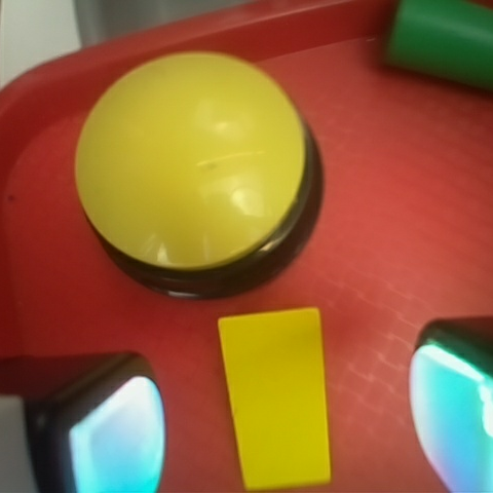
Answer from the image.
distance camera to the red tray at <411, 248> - 13.0 cm.
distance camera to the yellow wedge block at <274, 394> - 10.3 cm.
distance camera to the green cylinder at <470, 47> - 12.0 cm.
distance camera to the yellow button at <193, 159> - 9.8 cm.
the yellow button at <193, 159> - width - 6.8 cm.
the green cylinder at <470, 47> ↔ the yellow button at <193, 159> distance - 10.9 cm.
